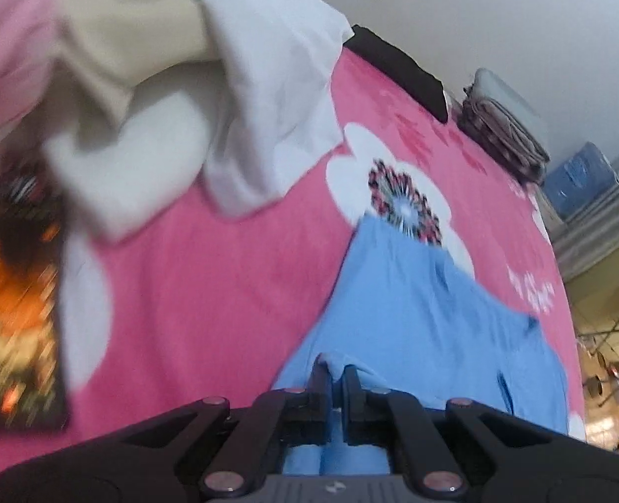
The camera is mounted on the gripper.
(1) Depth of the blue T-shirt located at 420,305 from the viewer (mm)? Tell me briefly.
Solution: Close to 352 mm.
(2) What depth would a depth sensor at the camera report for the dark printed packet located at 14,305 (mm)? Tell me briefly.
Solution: I'd estimate 175 mm.
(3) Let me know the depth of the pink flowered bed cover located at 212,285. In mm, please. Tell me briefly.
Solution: Depth: 261 mm.
